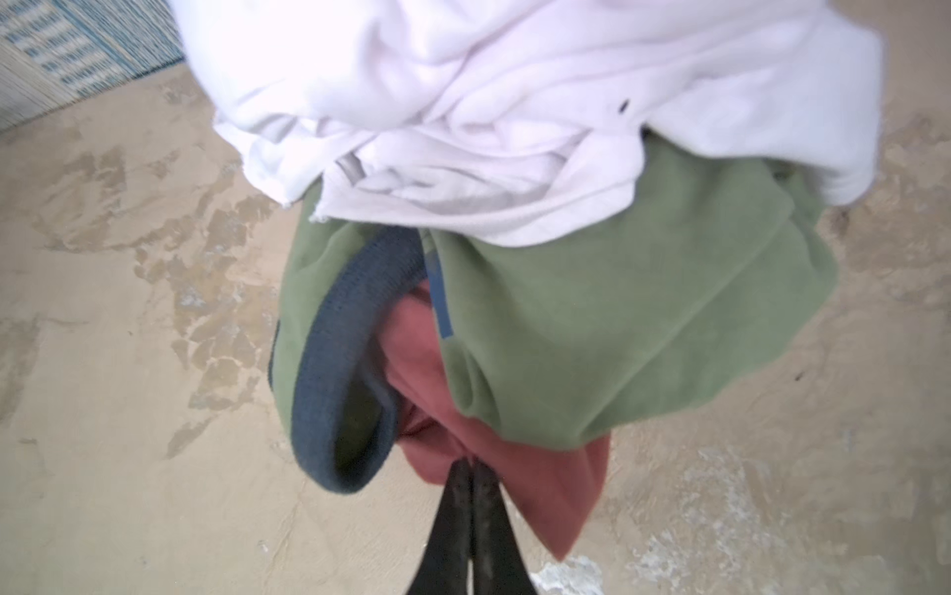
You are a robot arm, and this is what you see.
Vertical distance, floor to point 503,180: 10 cm.
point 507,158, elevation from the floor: 11 cm.
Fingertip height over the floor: 8 cm.
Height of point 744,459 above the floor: 0 cm.
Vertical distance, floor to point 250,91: 13 cm.
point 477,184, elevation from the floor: 10 cm.
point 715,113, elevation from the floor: 11 cm.
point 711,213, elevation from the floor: 9 cm.
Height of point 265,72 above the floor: 13 cm.
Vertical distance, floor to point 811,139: 10 cm.
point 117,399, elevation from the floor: 0 cm.
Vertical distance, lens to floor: 18 cm.
